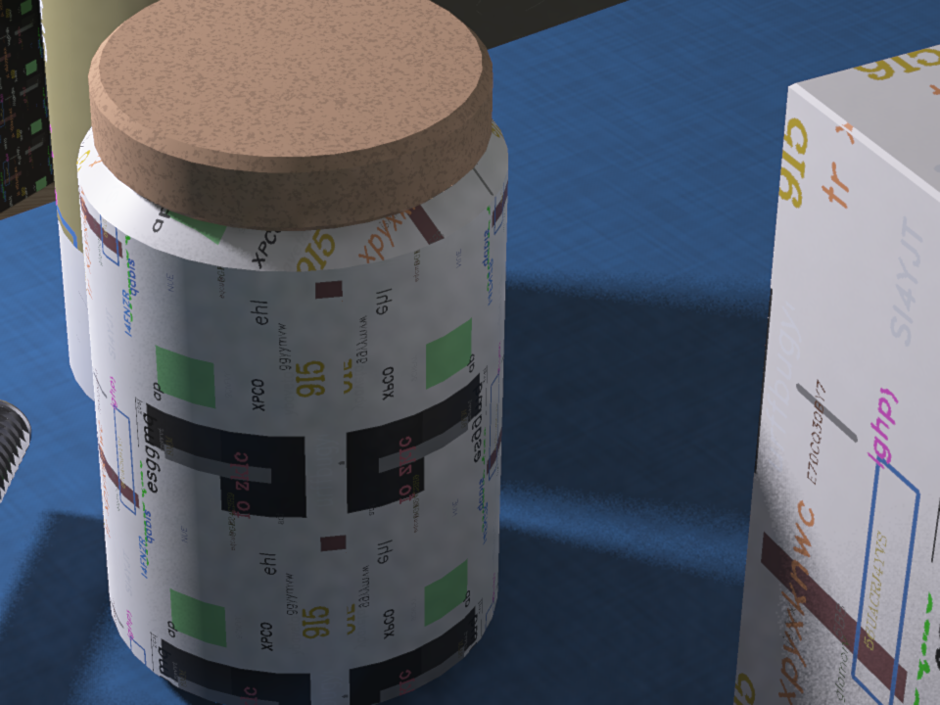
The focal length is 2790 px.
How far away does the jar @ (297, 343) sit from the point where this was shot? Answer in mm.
The distance from the camera to the jar @ (297, 343) comes out to 493mm.
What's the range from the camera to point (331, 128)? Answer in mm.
The distance from the camera to point (331, 128) is 486mm.
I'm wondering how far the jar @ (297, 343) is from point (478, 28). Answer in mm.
Straight-line distance, point (478, 28) to the jar @ (297, 343): 2192mm.
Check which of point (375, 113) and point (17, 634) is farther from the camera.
Ranking point (375, 113) and point (17, 634) by depth, the farther comes out as point (17, 634).
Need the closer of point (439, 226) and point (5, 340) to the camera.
Checking point (439, 226) against point (5, 340), the one with less depth is point (439, 226).
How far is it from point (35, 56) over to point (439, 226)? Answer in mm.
Measured point to point, point (35, 56) and point (439, 226) are 1863mm apart.
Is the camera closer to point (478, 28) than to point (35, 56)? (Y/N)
N
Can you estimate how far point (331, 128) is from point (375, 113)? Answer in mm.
Straight-line distance, point (375, 113) to point (331, 128): 9mm.
